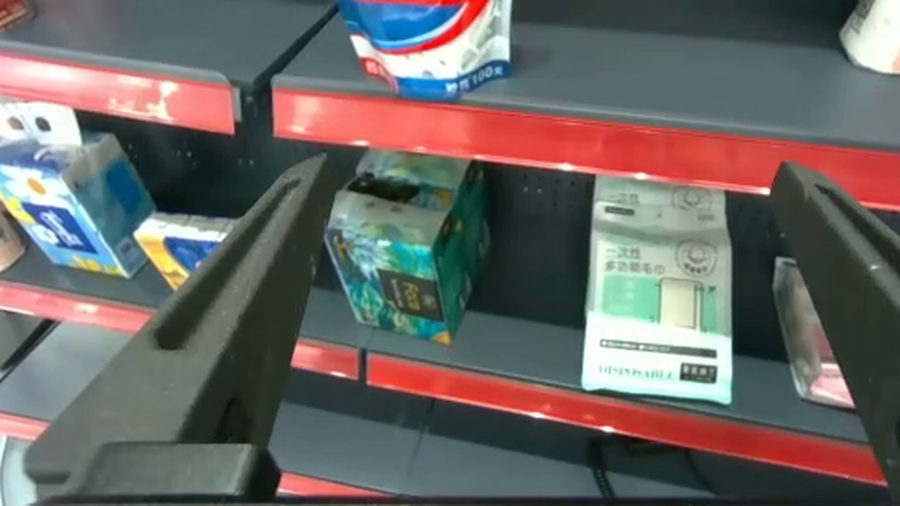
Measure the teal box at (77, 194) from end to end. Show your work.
True span ≈ 24.3 cm
Opposite edges: (34, 141), (137, 267)
Span in the image = √((137 − 34)² + (267 − 141)²) = 163 px
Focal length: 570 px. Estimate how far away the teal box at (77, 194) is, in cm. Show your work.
Depth = focal length × true span ÷ span in the image = 570 × 24.3 ÷ 163 = 85.0 cm
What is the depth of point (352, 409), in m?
1.167
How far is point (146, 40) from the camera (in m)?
0.536
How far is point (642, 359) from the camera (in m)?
0.694
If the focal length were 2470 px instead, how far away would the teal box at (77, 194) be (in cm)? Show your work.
Depth = focal length × true span ÷ span in the image = 2470 × 24.3 ÷ 163 = 368.2 cm
